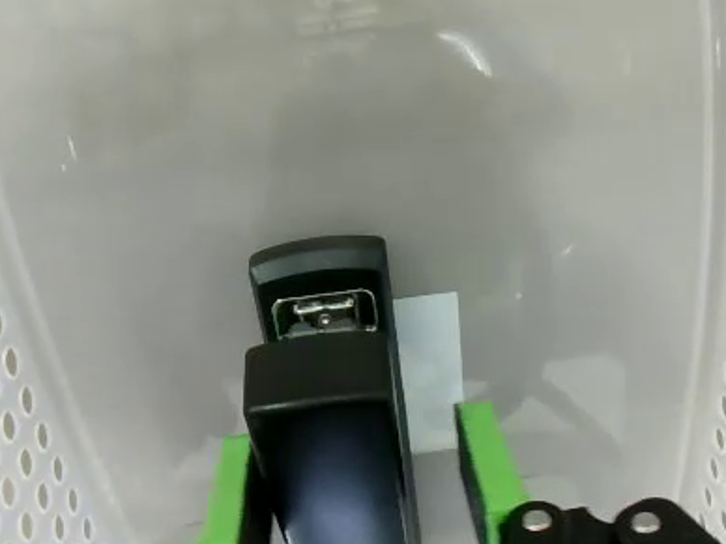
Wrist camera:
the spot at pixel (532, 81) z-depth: 148 millimetres.
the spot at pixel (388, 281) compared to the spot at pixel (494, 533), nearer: The spot at pixel (494, 533).
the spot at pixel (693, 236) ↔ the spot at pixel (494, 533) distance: 101 millimetres.
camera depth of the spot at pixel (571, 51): 145 millimetres.
